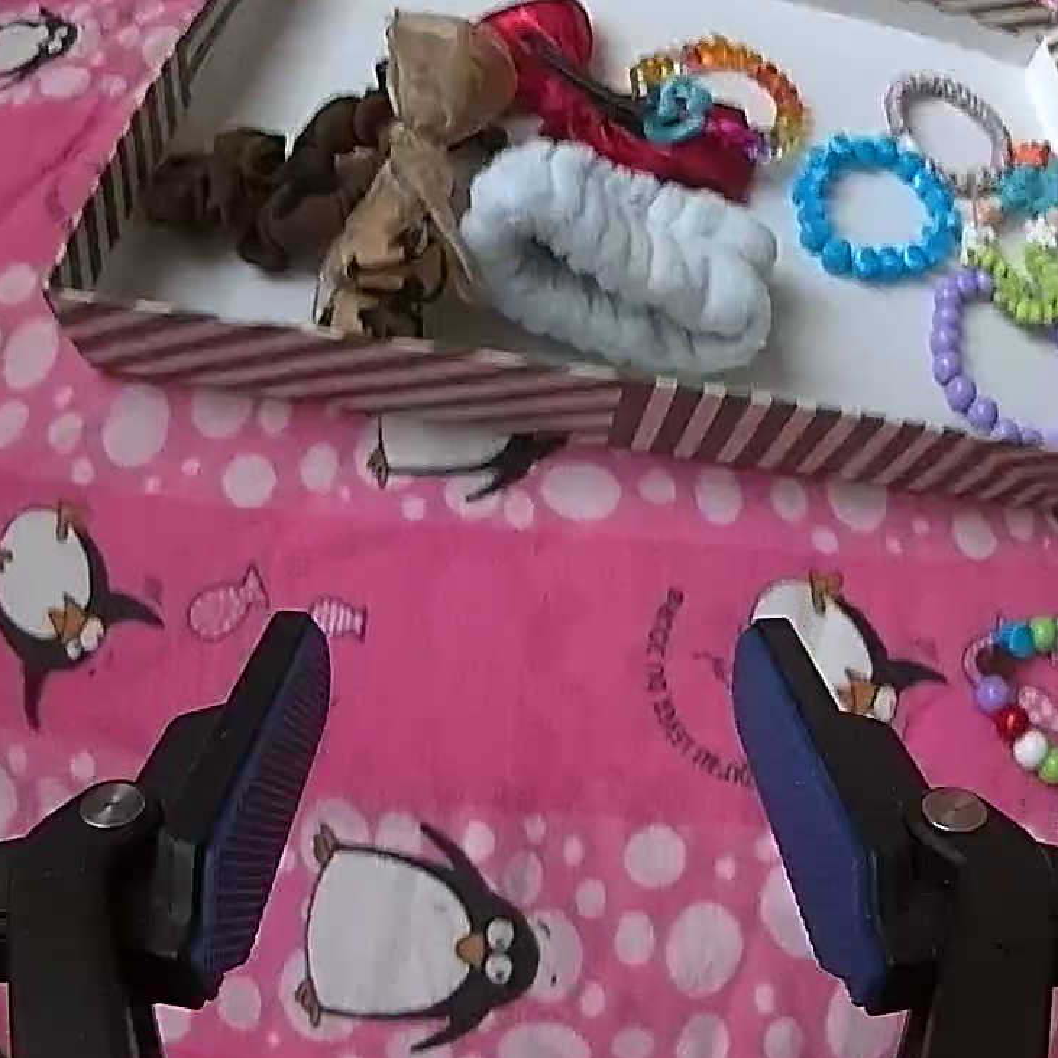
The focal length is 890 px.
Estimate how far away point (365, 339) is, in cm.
19.5
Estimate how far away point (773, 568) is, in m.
0.21
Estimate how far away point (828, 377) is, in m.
0.24
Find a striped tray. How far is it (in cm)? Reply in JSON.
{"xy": [132, 337], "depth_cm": 20.8}
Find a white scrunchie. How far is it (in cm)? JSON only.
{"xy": [607, 259], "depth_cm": 21.1}
